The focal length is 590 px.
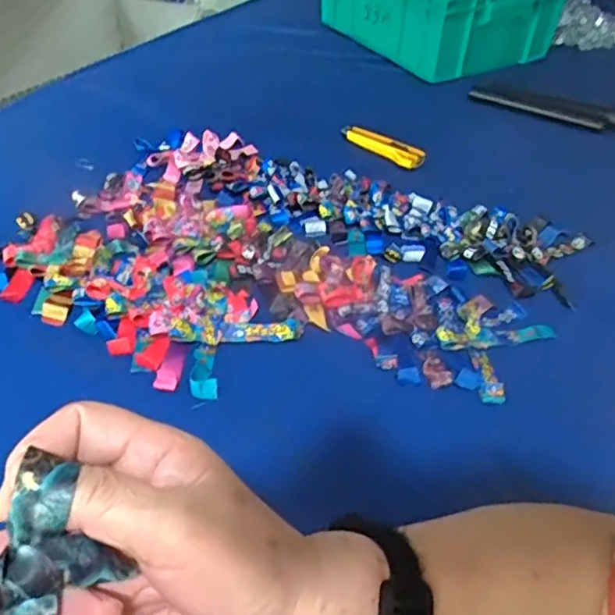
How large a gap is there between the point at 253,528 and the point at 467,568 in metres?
0.127

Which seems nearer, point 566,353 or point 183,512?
point 183,512

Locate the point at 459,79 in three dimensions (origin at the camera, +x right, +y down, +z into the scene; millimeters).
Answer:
(267, -401, 1047)

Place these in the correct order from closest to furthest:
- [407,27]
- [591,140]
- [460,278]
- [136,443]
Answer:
1. [136,443]
2. [460,278]
3. [591,140]
4. [407,27]

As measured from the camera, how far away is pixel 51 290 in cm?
63.3

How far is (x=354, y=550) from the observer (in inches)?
10.85

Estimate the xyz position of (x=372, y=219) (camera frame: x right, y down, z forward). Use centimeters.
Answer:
(8.0, -10.8, 72.9)

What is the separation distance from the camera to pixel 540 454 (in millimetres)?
524

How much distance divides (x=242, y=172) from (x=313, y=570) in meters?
0.630

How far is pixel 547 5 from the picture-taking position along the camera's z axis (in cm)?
104.9

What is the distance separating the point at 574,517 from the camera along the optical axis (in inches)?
14.08

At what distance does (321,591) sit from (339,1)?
1.251 metres

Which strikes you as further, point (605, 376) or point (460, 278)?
point (460, 278)

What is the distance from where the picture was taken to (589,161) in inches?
40.20

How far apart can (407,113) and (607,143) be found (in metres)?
0.389

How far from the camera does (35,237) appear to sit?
696 mm

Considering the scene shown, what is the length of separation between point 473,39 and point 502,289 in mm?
703

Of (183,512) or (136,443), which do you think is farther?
(136,443)

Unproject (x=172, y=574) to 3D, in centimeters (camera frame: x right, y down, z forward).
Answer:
(-4.8, 9.6, 21.3)

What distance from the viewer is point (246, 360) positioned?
58.0 cm

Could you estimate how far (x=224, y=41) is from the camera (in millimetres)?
1401

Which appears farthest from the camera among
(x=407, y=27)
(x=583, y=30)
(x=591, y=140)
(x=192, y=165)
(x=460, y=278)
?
(x=583, y=30)

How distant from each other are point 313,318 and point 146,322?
170 millimetres
